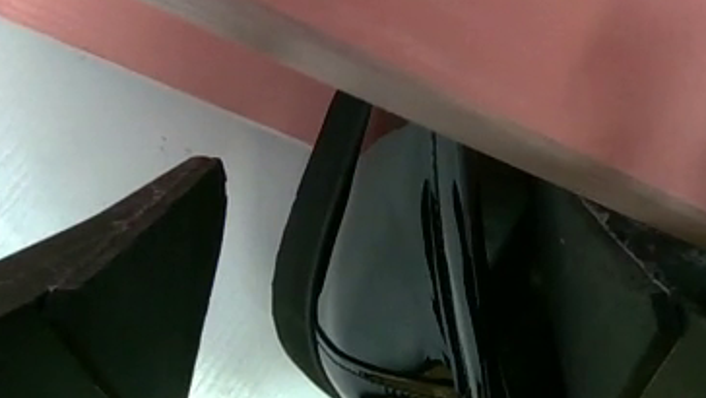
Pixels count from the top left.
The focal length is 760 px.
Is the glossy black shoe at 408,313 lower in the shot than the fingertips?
Yes.
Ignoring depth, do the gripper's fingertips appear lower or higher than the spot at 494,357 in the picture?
Higher.
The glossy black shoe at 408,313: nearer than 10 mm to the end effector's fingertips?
No.
